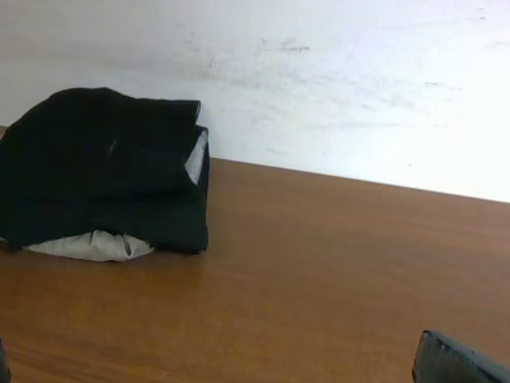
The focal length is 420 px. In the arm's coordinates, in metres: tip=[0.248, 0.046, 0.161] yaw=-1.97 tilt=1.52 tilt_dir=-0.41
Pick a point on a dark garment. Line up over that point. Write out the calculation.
Dark garment: pixel (79, 174)
Spot straight below the gripper: below the picture
Gap right in the picture ≈ -0.136 m
Gap up in the picture ≈ 0.348 m
Picture right, in the arm's axes = (cos(yaw), sin(yaw)) = (cos(-1.97), sin(-1.97)) = (-0.389, -0.921)
Picture up, in the arm's axes = (-sin(yaw), cos(yaw)) = (0.921, -0.389)
Move = gap right × picture right + gap up × picture up = -0.136 × (-0.389, -0.921) + 0.348 × (0.921, -0.389) = (0.373, -0.010) m
New position = tip + move = (0.248, 0.046) + (0.373, -0.010) = (0.621, 0.036) m
Distance to move = √(0.373² + (-0.010)²) = 0.373 m
Lined up before the move (within 0.02 m)? 0.373 ≥ 0.02, so no
